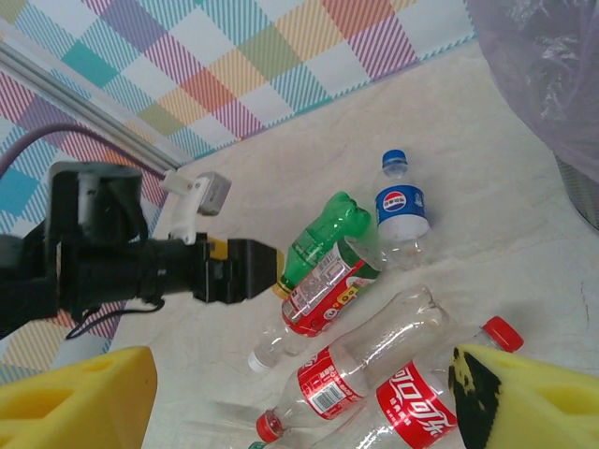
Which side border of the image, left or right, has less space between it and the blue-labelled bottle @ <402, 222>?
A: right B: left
A

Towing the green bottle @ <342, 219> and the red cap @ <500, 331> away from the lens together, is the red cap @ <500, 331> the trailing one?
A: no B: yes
B

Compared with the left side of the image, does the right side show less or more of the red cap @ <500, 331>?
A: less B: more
B

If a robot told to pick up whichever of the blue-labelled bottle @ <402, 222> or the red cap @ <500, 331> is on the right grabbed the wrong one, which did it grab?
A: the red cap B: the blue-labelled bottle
B

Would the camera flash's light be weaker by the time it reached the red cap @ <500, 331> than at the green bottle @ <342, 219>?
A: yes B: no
B

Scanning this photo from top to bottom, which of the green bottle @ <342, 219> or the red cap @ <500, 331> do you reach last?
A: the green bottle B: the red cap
B

